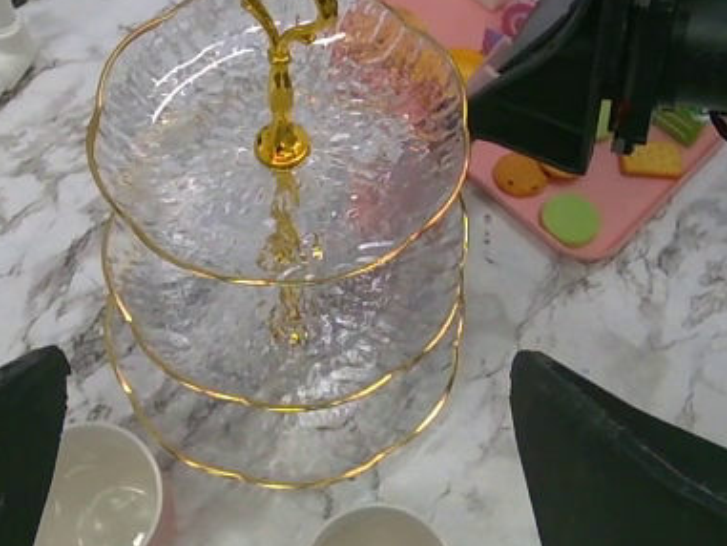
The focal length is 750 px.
Question: Is it the case that the spot at pixel (x=147, y=461) is closer to the camera than the spot at pixel (x=470, y=237)? (Y/N)
Answer: Y.

Question: What's the z-distance of the spot at pixel (x=602, y=37) from the camera, in inches? Number only.
Answer: 13.0

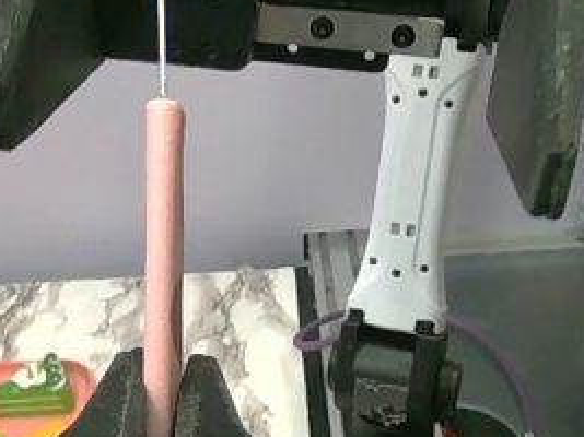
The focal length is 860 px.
Question: Is it the case that the spot at pixel (x=342, y=265) is closer to the camera than the spot at pixel (x=337, y=350)? (Y/N)
Answer: N.

Question: What's the z-distance of the spot at pixel (x=237, y=119) from the camera, in inches? Number only.
Answer: 33.2

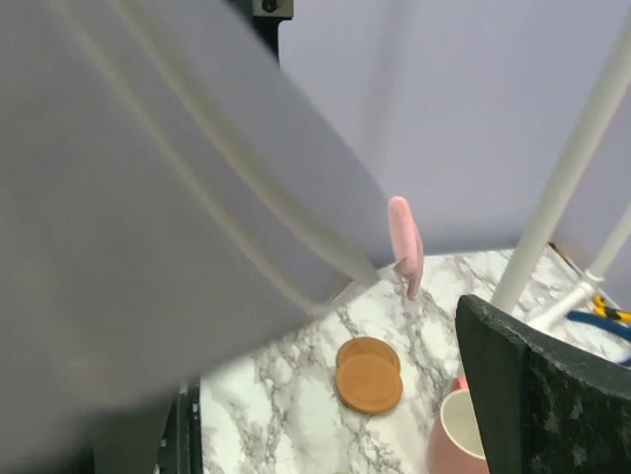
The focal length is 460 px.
Question: Is it the case that the spot at pixel (x=508, y=38) is closer to the camera than the spot at pixel (x=544, y=292)? (Y/N)
Answer: Y.

Question: What's the z-distance of the spot at pixel (x=591, y=207) from the camera, in inches? Number only.
Answer: 33.3

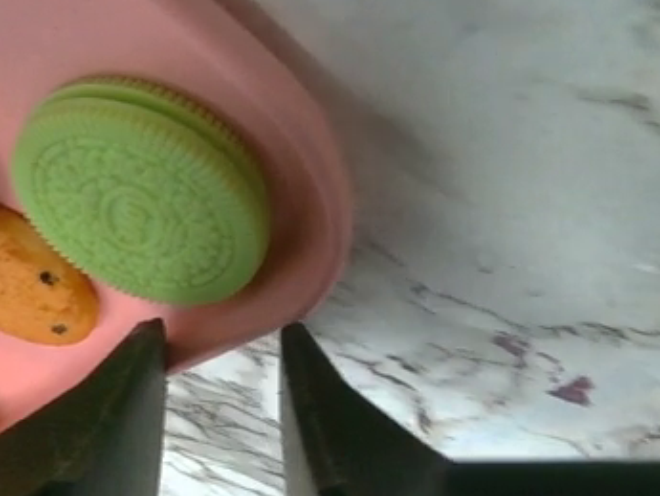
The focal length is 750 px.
Question: Is it the case that the spot at pixel (x=418, y=343) is closer to the camera than the spot at pixel (x=111, y=64)? (Y/N)
Answer: N.

Question: What's the z-distance of the spot at pixel (x=100, y=230) from the camera, in inches? Number only.
Answer: 4.7

